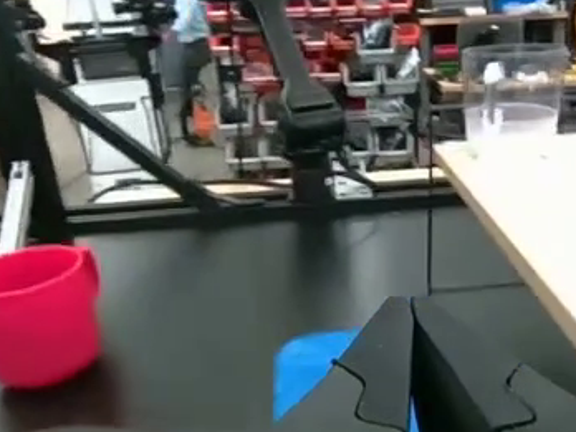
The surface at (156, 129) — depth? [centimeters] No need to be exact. Its depth is about 357 cm.
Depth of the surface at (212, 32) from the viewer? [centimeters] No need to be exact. Looks like 240 cm.
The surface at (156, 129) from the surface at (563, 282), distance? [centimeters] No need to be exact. Just about 353 cm.
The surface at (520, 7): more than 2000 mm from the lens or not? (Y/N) Y
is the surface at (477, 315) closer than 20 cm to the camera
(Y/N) N
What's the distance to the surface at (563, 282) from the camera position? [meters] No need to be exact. Estimated at 0.22 m.
